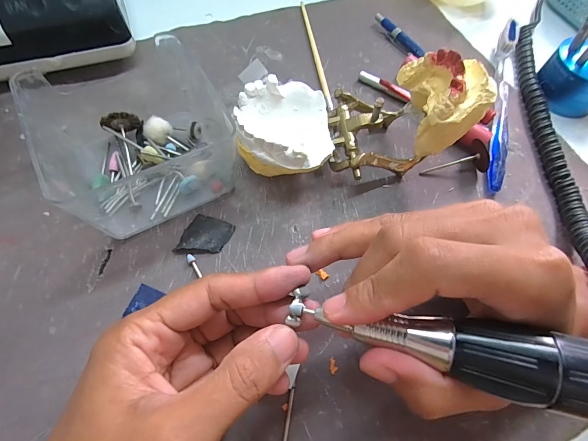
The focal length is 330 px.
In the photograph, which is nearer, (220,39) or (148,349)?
(148,349)

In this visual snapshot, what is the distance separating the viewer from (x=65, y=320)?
18.7 centimetres

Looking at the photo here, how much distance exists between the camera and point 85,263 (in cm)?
20.1

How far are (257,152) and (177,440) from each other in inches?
5.85

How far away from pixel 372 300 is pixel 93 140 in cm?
22.6

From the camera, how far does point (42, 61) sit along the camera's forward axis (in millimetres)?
242

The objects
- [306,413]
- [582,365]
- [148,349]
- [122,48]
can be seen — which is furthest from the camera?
[122,48]

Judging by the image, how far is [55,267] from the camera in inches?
7.86

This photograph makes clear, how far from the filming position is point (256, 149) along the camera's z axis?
0.662 ft

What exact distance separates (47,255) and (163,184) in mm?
80

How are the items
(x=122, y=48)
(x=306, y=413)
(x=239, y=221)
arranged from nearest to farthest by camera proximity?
1. (x=306, y=413)
2. (x=239, y=221)
3. (x=122, y=48)

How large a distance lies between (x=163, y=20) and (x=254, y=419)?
32.6 cm

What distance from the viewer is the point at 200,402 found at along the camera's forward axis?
112 mm

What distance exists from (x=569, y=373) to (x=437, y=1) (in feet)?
1.232

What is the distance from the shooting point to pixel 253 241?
21.5 cm

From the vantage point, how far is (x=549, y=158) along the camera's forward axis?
0.251m

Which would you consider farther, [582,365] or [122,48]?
[122,48]

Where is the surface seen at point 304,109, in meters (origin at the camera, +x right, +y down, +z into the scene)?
(0.007, -0.078, 0.229)

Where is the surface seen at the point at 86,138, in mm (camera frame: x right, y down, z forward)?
(-147, -58, 235)

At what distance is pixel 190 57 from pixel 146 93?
0.054 metres

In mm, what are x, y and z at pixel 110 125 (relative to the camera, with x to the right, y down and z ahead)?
(-124, -65, 224)

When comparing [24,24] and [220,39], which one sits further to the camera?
[220,39]

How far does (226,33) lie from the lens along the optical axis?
11.74 inches
